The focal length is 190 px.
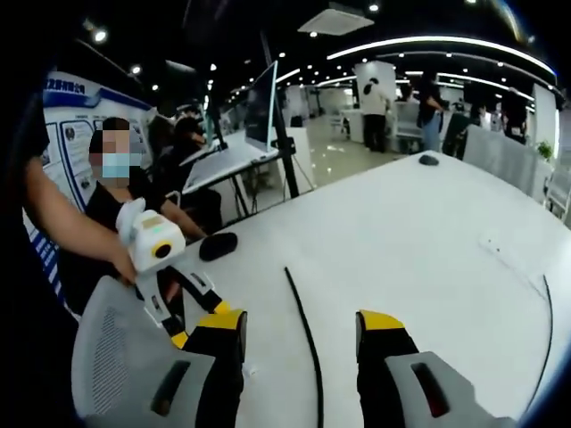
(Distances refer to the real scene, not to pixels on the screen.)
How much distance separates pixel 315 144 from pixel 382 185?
398.9 centimetres

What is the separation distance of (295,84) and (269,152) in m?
5.315

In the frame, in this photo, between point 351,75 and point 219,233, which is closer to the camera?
point 219,233

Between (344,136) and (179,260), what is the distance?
4.659 m

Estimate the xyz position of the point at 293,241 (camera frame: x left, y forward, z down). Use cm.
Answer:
(0.2, 39.9, 4.1)

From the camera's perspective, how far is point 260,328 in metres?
0.246

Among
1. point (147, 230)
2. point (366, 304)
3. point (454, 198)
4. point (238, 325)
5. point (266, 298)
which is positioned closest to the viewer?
point (238, 325)

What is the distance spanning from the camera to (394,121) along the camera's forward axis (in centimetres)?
223.2

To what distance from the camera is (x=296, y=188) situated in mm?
706

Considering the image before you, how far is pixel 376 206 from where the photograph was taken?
44.9 cm

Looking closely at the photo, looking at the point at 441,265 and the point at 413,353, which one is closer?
the point at 413,353

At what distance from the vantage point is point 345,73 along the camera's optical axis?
4.219 meters

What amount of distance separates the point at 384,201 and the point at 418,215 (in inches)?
4.12

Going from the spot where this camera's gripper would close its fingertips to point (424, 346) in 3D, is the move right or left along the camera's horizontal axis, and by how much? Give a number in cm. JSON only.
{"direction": "right", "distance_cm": 16.9}

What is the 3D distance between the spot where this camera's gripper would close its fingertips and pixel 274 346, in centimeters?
14.9

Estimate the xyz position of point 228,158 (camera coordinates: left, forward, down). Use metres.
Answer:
(0.206, 0.549, -0.201)

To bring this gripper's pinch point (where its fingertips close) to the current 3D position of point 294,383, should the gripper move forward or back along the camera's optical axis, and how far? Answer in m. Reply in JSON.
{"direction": "forward", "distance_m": 0.045}

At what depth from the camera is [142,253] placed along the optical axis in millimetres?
149

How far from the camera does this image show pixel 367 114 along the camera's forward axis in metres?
2.981

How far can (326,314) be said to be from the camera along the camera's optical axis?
0.823 feet

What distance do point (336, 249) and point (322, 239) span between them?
4.2cm

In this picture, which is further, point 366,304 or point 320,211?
point 320,211

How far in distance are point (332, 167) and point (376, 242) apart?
8.907 feet

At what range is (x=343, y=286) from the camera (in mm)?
284

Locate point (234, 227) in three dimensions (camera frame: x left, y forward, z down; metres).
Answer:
(0.159, 0.485, 0.016)

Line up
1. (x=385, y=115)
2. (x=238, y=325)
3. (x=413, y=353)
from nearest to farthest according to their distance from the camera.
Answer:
(x=413, y=353), (x=238, y=325), (x=385, y=115)

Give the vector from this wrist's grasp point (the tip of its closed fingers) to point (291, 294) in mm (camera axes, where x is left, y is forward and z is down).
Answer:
(8, 165, 56)
